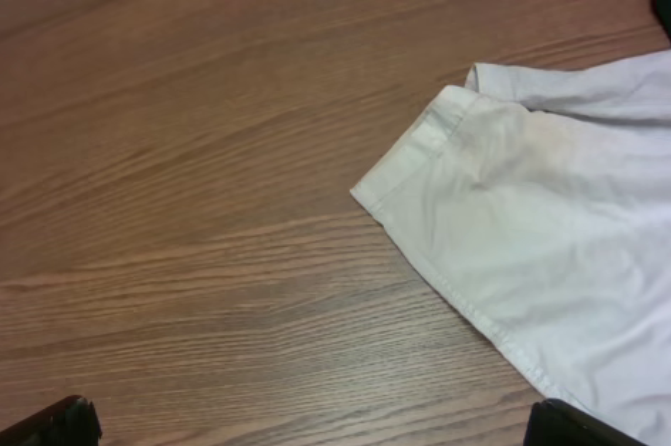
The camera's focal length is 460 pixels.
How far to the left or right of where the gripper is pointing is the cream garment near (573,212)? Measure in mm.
193 mm right.
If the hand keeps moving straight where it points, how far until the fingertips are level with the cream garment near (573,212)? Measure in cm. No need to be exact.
Roughly 25 cm.
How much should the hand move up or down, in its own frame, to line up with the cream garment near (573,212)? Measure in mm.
42 mm down.
